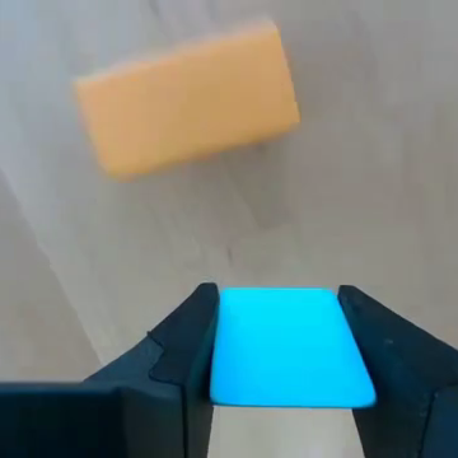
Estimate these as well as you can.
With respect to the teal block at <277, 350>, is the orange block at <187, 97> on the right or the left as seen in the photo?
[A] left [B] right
A

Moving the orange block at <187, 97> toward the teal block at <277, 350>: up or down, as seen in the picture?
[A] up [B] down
B

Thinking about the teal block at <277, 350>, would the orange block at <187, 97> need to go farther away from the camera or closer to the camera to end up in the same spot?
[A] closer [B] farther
A

